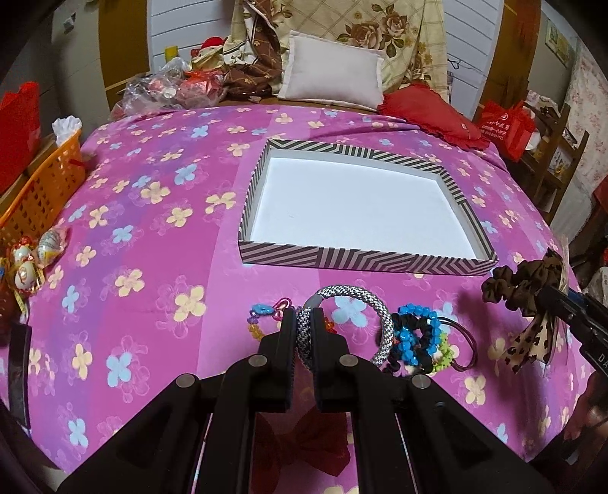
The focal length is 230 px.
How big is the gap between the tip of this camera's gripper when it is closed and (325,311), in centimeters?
9.5

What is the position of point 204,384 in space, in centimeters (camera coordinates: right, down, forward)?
(-3.5, 4.5, 6.7)

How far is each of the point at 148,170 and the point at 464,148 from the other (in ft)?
2.783

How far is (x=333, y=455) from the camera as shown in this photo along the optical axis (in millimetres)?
135

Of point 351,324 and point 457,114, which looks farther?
point 457,114

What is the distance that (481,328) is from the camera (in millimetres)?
215

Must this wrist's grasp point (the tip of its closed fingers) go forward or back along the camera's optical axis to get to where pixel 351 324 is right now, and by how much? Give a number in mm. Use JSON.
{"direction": "forward", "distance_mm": 83}

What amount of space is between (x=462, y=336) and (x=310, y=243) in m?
0.210

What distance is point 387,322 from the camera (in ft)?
0.409

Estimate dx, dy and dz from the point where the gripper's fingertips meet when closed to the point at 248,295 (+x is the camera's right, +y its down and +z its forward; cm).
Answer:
(-5.5, 0.5, 9.4)

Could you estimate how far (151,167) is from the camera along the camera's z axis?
1.170 ft

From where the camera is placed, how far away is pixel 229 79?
2.150 feet

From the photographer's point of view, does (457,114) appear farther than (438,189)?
Yes

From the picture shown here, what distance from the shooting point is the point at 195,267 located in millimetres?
237

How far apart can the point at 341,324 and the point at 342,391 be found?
0.149 m

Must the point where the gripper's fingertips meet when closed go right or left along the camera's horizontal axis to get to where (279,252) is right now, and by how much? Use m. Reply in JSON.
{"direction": "left", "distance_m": 0.024}

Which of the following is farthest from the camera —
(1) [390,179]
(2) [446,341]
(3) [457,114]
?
(3) [457,114]

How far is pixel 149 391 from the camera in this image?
0.151 meters

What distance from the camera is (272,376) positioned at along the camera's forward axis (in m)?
0.074

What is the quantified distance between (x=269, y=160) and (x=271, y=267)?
0.679 feet

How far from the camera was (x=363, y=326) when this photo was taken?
214 millimetres

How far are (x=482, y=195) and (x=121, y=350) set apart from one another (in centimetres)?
68.0

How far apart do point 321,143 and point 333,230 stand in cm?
17.2

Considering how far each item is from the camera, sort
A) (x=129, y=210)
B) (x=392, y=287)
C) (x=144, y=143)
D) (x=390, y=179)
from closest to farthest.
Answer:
1. (x=392, y=287)
2. (x=129, y=210)
3. (x=390, y=179)
4. (x=144, y=143)

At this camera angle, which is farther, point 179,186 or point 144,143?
point 144,143

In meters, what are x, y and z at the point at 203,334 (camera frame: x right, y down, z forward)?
(-0.093, 0.074, 0.194)

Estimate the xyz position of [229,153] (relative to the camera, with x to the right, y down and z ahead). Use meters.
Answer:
(-0.128, -0.174, 0.360)
